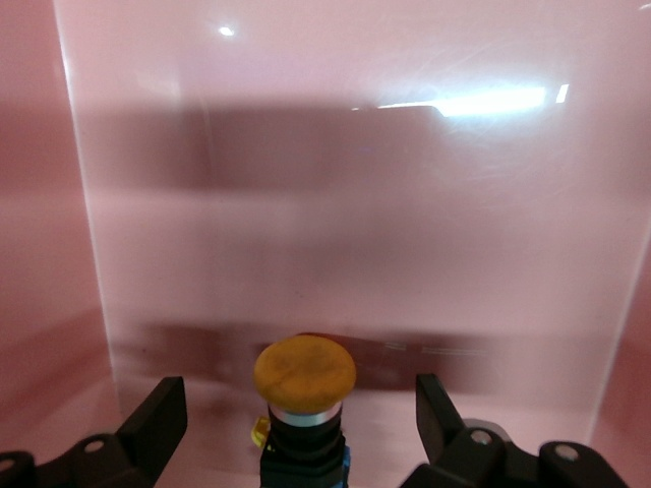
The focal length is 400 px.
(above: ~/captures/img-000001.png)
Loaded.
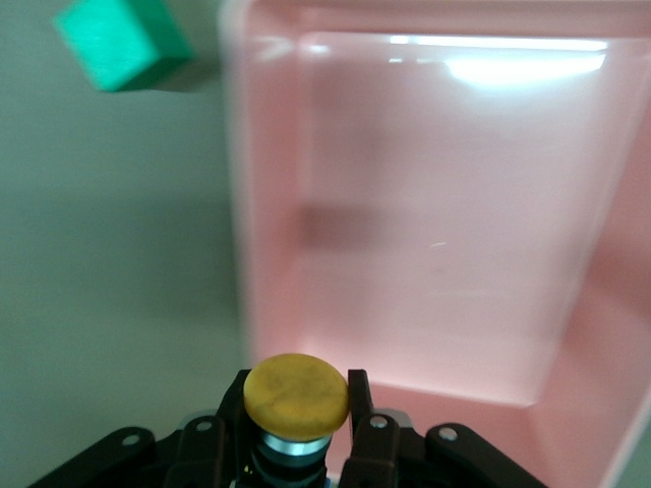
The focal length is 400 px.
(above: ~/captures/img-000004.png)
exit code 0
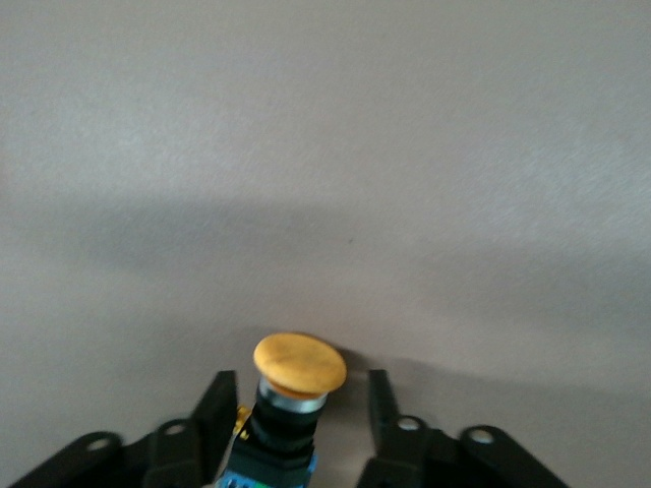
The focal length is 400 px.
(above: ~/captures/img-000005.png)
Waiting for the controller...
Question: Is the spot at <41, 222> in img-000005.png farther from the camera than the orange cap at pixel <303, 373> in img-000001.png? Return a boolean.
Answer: true

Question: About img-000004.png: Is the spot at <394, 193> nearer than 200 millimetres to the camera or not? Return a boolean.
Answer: false

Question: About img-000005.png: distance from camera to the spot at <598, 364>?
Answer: approx. 161 millimetres

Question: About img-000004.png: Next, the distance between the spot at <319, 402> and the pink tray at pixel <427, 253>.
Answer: approx. 205 millimetres

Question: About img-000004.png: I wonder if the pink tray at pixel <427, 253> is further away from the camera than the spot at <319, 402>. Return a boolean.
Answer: true

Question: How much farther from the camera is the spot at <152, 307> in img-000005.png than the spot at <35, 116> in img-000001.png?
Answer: 47 millimetres

